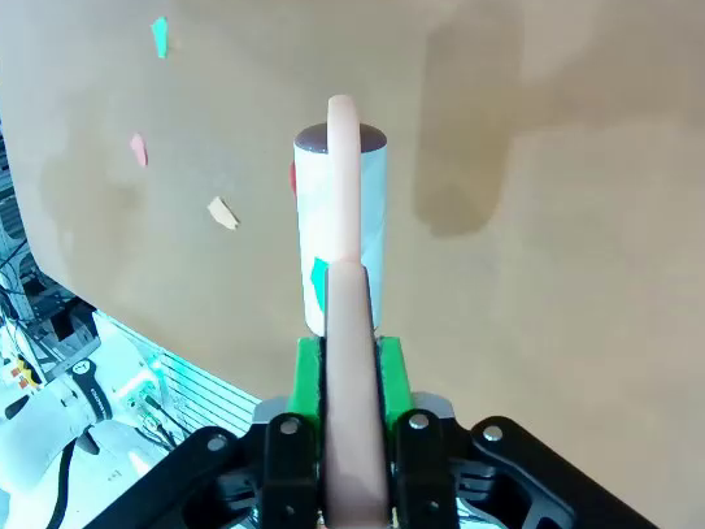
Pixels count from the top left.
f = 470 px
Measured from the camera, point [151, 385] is 82.1 centimeters away.
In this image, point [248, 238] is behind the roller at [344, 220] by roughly 22.6 centimeters.
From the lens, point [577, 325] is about 27.1 centimeters away.
